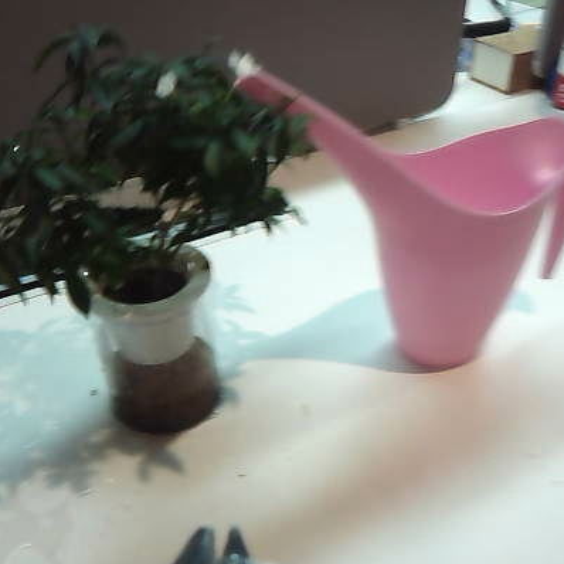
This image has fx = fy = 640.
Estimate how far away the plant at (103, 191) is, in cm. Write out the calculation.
Real size: about 16.1 cm
Endpoints: (76, 306), (137, 56)
Apparent size = sqrt((137 - 76)^2 + (306 - 56)^2) = 257 px
Depth = focal length * real size / apparent size = 640 * 16.1 / 257 = 40.1 cm
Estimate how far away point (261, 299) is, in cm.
72.3
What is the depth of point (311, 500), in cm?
51.0
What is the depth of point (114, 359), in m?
0.54
